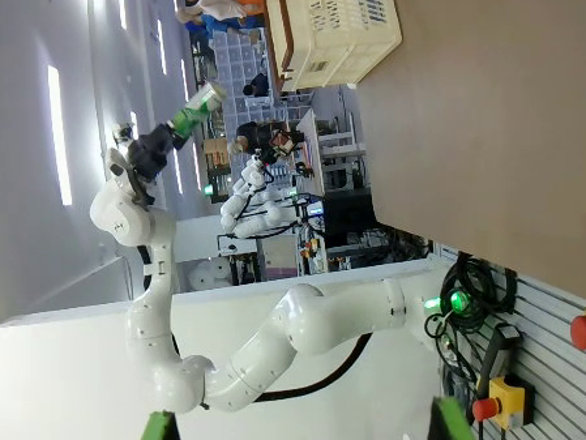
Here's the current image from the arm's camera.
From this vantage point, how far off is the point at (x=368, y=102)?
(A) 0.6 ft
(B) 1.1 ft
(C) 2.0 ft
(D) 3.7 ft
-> D
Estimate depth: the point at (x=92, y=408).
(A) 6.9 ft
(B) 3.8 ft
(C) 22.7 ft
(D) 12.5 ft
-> A
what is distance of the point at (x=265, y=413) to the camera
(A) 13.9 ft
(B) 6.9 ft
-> B
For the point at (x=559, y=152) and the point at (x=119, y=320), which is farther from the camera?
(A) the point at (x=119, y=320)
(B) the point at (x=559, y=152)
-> A
